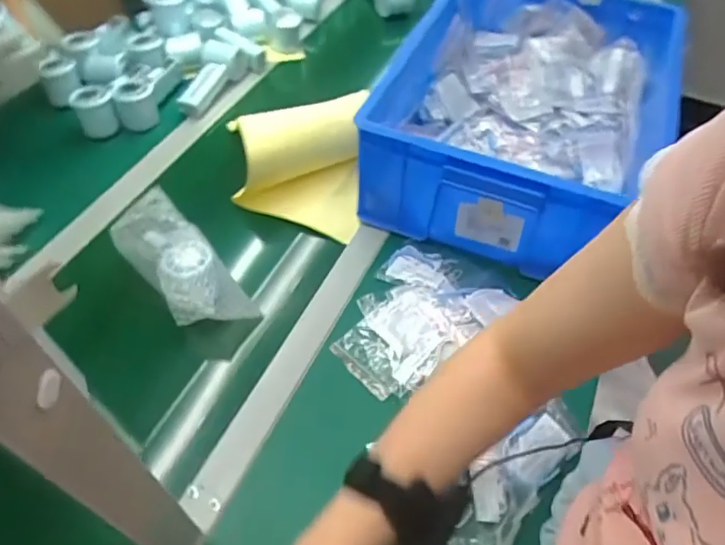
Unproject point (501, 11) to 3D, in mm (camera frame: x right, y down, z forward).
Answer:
(225, -423, 879)

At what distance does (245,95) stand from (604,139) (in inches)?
23.69

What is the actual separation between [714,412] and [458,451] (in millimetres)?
186

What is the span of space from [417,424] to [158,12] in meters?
0.872

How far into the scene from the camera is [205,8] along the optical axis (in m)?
0.982

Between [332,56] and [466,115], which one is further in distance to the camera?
[332,56]

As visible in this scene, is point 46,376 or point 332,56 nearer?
point 46,376

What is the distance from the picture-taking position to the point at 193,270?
0.601 meters

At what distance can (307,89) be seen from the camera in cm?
107.7

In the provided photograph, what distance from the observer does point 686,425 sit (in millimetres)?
213

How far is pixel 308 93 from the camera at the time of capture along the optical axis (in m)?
1.090

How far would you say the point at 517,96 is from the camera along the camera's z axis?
2.654ft

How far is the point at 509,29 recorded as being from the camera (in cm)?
89.4

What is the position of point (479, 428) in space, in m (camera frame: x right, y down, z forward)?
(0.078, 0.104, 0.361)

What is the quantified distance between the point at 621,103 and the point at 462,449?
0.647m

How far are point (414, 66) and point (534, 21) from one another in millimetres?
282

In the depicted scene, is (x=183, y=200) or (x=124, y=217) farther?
(x=183, y=200)

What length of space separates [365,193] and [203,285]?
233 mm

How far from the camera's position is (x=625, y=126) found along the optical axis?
76.7cm

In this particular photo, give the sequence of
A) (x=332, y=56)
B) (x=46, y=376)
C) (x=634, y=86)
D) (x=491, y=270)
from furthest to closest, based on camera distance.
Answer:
(x=332, y=56)
(x=634, y=86)
(x=491, y=270)
(x=46, y=376)

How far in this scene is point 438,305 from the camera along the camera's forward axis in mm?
631

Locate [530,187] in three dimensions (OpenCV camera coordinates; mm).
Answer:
(178, -90, 573)

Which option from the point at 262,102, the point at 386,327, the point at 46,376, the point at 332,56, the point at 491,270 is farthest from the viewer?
the point at 332,56
